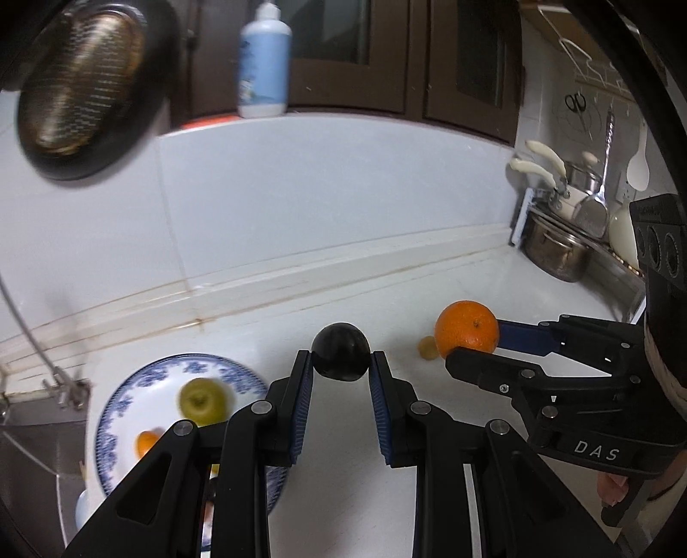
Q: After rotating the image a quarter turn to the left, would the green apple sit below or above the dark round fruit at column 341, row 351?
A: below
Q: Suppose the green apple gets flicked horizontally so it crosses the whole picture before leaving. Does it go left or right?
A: right
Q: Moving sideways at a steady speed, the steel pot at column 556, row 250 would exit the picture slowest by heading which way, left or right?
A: left
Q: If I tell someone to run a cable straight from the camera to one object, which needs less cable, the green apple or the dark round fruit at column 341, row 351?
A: the dark round fruit
